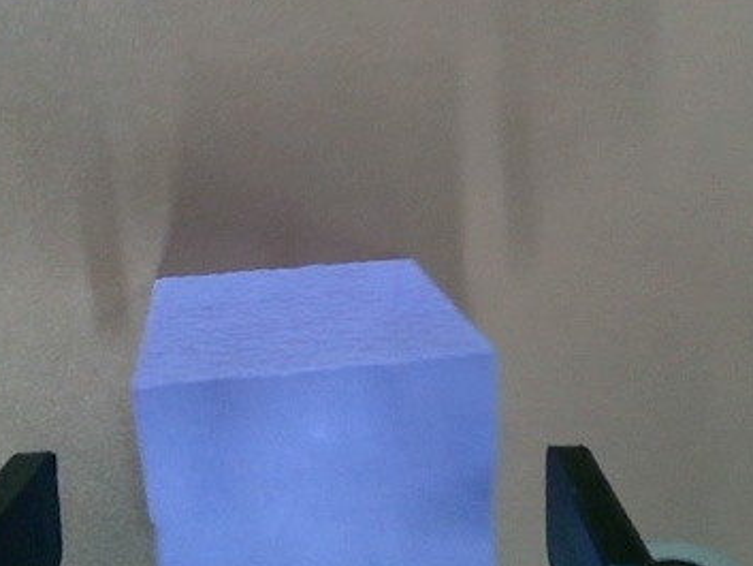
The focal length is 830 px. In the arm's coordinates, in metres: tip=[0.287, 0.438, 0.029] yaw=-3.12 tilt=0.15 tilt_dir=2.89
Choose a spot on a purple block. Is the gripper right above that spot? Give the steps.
Purple block: pixel (310, 470)
Spot straight below the gripper: (302, 462)
Error right in the image ≈ -0.002 m
Error up in the image ≈ 0.016 m
Image right, in the arm's axes = (cos(yaw), sin(yaw)) = (cos(-3.12), sin(-3.12)) = (-1.000, -0.022)
Image up, in the arm's axes = (-sin(yaw), cos(yaw)) = (0.022, -1.000)
Move = error right · image right + error up · image up = -0.002 · (-1.000, -0.022) + 0.016 · (0.022, -1.000) = (0.002, -0.016) m
New position = tip + move = (0.287, 0.438) + (0.002, -0.016) = (0.289, 0.422) m
Length of the move = √(0.002² + (-0.016)²) = 0.016 m
Lined up (within 0.02 m)? 0.016 < 0.02, so yes
